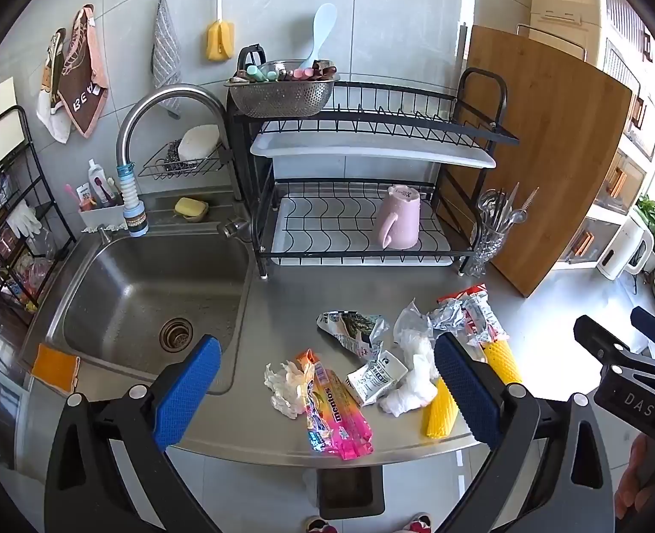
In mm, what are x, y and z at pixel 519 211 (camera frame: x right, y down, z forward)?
(354, -99, 383)

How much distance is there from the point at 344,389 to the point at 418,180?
1.697ft

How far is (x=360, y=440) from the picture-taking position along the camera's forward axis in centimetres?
29.9

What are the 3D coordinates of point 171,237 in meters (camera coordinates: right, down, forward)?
(-0.411, -0.074, 0.603)

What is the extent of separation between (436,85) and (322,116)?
14.11 inches

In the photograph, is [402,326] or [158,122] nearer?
[402,326]

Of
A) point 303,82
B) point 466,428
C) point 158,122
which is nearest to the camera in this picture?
point 303,82

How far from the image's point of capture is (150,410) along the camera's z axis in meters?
0.062

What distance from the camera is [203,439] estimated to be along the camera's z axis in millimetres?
287

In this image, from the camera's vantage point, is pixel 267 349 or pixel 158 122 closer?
pixel 267 349

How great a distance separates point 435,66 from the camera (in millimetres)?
398

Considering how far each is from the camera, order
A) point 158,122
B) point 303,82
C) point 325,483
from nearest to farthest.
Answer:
point 303,82, point 158,122, point 325,483

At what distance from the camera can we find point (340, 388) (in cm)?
34.4

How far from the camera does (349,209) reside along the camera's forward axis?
0.581 meters

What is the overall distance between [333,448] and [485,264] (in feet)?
1.620

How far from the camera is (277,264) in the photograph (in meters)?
0.484

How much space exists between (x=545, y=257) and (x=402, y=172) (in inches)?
15.31

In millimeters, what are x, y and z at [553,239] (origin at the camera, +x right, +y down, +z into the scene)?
(430, -48, 361)

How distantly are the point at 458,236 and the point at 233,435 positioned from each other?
2.041 feet

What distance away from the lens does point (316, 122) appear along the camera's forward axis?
1.179 ft

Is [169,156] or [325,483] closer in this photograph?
[169,156]

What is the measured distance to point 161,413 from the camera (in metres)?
0.062

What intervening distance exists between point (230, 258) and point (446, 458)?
3.850 feet
